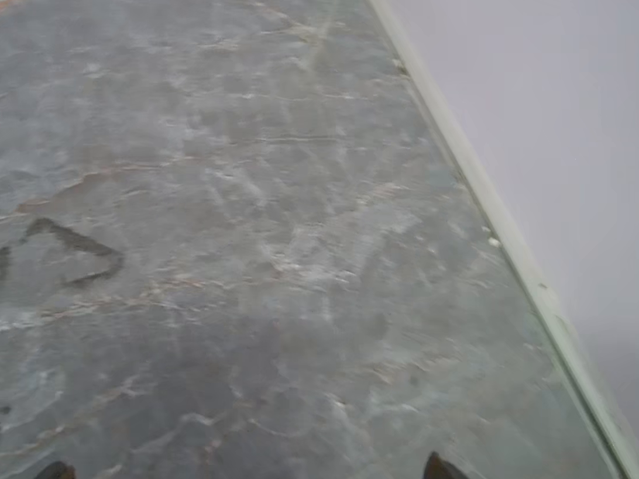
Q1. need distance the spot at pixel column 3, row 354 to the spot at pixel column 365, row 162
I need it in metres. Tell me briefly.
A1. About 0.203 metres.

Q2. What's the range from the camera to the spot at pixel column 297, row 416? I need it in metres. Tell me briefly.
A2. Maybe 0.159 metres.

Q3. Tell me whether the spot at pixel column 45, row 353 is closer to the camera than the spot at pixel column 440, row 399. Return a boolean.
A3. True

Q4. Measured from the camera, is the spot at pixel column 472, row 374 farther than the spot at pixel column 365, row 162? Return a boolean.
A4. False

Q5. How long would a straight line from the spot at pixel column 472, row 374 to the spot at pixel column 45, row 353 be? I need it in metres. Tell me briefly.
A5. ~0.191 metres

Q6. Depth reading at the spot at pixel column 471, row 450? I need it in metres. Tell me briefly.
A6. Maybe 0.185 metres.

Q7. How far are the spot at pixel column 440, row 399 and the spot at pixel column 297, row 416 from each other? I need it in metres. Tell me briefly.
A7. It's about 0.071 metres.

